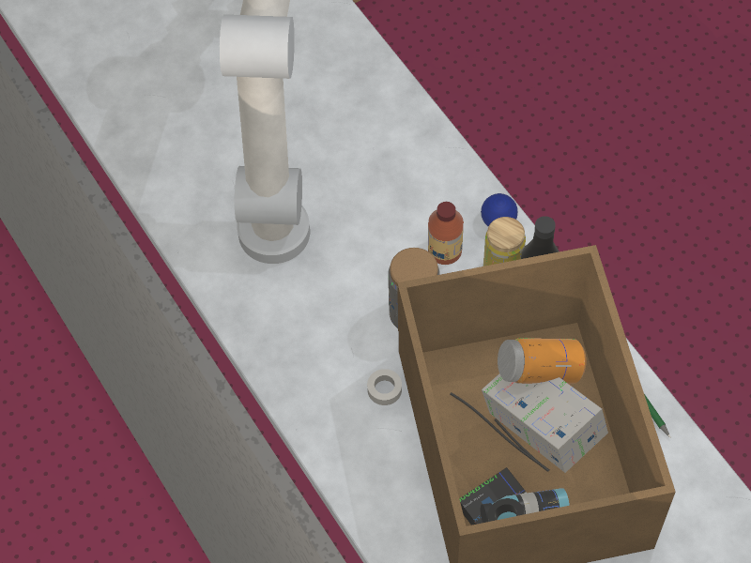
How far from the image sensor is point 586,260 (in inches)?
92.97

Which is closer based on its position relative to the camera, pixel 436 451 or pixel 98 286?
pixel 436 451

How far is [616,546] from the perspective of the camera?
2.30 m

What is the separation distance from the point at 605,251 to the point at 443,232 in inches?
38.54

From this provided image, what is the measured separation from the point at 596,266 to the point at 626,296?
1.05m

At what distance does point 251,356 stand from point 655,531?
2.256ft

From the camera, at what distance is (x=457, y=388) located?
8.134 feet

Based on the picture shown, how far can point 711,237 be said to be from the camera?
342.7cm

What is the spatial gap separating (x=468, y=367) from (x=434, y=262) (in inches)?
7.40

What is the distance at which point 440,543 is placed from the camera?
2.36 meters

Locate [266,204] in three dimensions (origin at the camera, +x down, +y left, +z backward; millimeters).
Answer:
(-121, 171, -2486)

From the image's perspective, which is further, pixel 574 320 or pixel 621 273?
pixel 621 273

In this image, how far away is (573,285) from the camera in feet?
7.95

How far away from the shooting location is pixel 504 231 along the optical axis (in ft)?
8.13

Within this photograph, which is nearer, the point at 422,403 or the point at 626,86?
the point at 422,403

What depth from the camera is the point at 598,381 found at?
2458 mm

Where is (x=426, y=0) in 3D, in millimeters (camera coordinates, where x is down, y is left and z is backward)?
(-666, -121, -3769)
